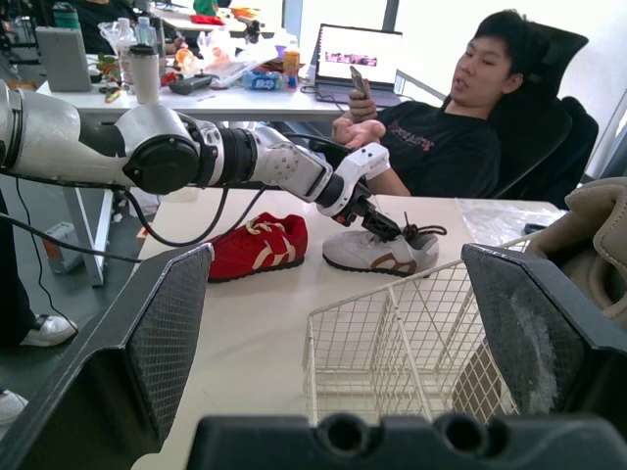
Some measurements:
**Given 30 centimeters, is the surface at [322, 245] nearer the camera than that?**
no

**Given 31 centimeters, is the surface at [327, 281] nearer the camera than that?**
no

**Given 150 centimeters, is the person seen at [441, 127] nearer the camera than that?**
yes

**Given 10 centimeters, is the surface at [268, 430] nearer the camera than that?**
yes

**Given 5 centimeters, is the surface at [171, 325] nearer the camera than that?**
no

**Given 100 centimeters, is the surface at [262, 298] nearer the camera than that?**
yes

